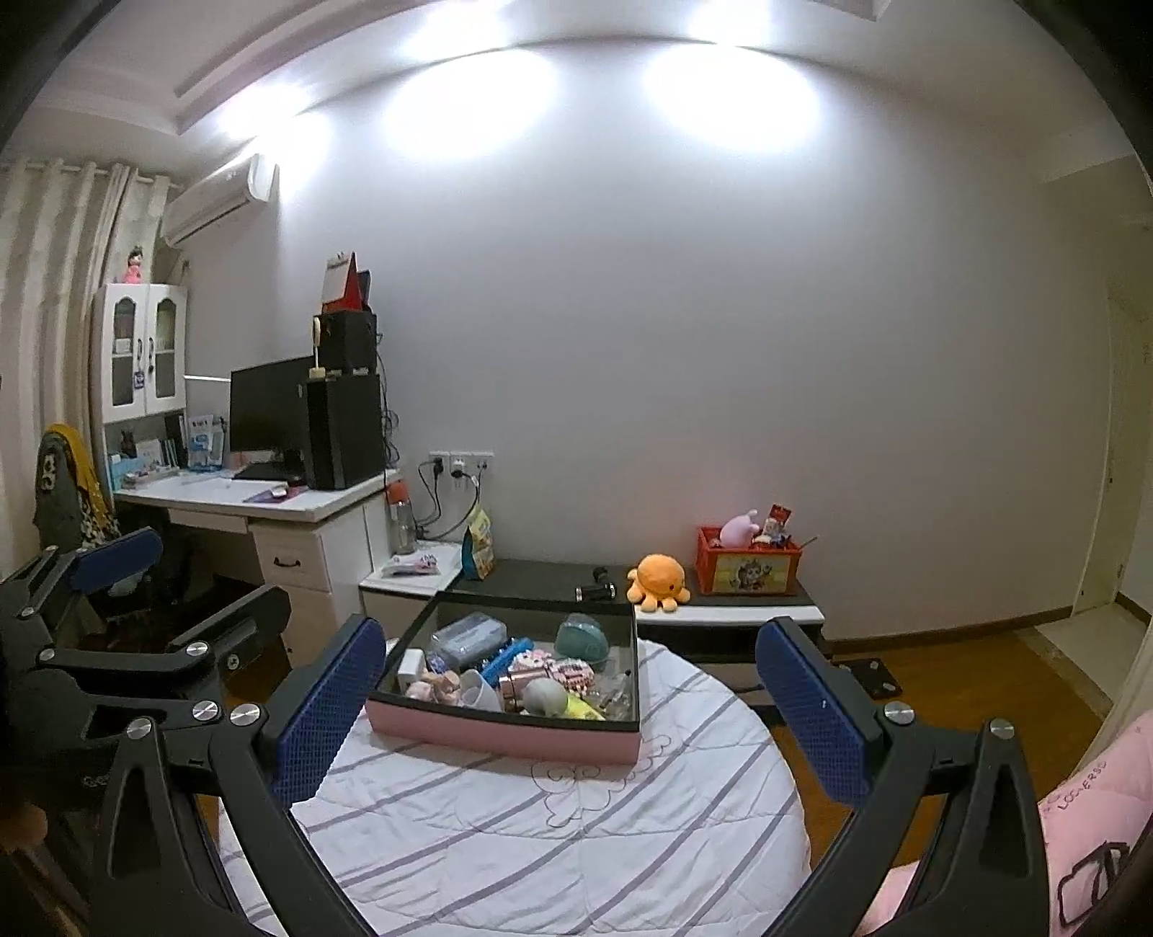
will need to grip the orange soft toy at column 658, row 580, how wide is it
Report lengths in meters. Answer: 0.158 m
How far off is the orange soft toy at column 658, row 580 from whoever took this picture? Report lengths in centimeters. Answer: 127.1 cm
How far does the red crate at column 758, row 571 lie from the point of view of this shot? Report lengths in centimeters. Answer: 131.1 cm
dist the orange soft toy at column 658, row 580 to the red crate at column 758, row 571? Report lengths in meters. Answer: 0.344 m
